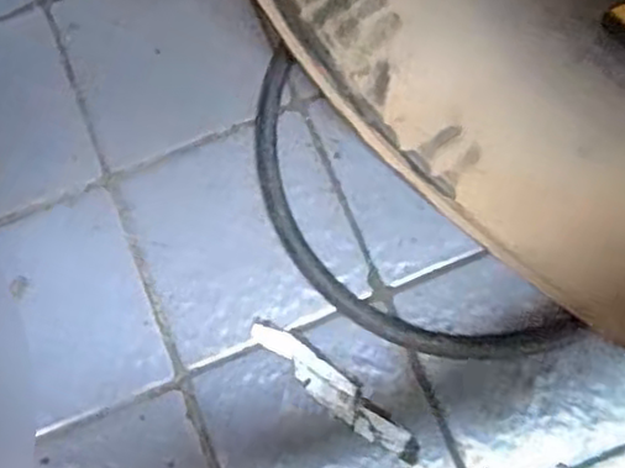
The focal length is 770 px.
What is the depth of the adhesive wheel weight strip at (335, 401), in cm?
55.1
